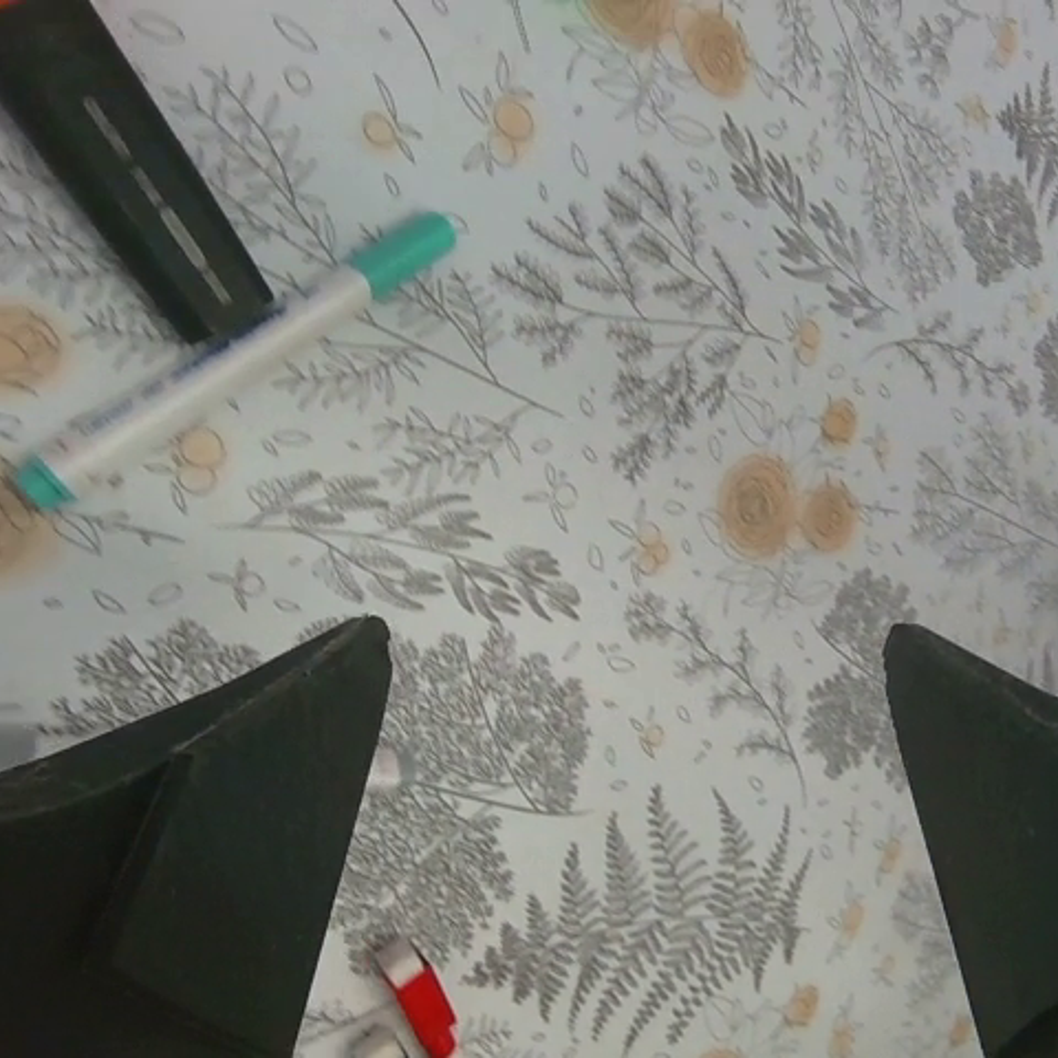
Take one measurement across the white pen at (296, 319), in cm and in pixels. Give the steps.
Real span ≈ 12.2 cm
Endpoints: (22, 493), (448, 223)
Span in pixels = √((448 − 22)² + (493 − 223)²) = 504 px
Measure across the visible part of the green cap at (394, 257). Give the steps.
Real span ≈ 2.8 cm
Endpoints: (366, 278), (447, 221)
Span in pixels = √((447 − 366)² + (278 − 221)²) = 99 px
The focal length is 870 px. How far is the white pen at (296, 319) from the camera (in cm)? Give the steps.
Depth = focal length × real span ÷ span in pixels = 870 × 12.2 ÷ 504 = 21.1 cm
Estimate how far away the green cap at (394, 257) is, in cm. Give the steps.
Depth = focal length × real span ÷ span in pixels = 870 × 2.8 ÷ 99 = 24.6 cm
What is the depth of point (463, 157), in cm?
24.6
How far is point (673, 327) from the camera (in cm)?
29.7
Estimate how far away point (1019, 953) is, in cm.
9.6
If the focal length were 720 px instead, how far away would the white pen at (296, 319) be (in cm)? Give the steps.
Depth = focal length × real span ÷ span in pixels = 720 × 12.2 ÷ 504 = 17.4 cm
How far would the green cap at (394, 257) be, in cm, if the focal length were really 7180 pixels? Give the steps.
Depth = focal length × real span ÷ span in pixels = 7180 × 2.8 ÷ 99 = 203.1 cm
